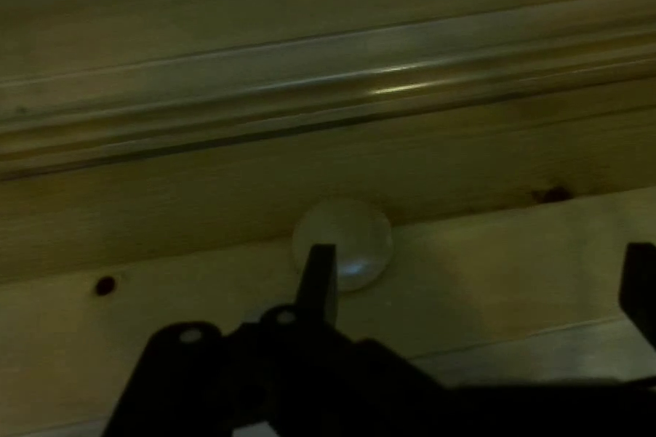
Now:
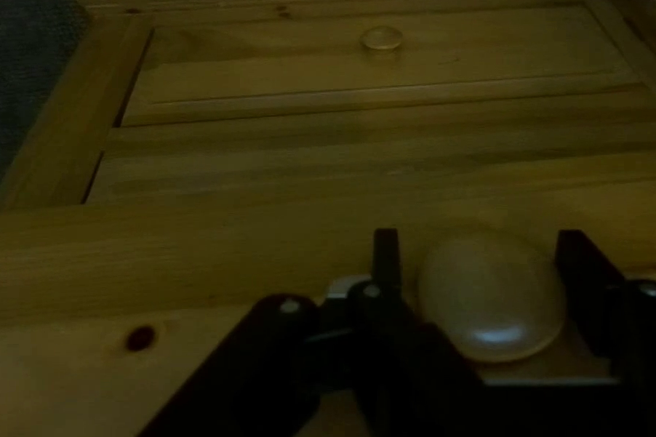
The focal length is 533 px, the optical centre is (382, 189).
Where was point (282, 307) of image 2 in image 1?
on the gripper
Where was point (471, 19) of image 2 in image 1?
out of view
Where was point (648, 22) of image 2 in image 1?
out of view
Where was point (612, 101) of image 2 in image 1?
out of view
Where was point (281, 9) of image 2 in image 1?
out of view
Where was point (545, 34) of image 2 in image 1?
out of view
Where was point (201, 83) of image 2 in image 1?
out of view
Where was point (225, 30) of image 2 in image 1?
out of view
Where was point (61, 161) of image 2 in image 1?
out of view
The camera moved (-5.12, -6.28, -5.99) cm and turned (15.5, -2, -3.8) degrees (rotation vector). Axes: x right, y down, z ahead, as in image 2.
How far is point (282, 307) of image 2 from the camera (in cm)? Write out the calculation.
Match in image 1: it moves with the camera, so can't triangulate
Depth ≈ 11.5 cm
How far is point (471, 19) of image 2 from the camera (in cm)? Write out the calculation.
Match in image 1: out of view, so can't triangulate
Depth ≈ 63.1 cm
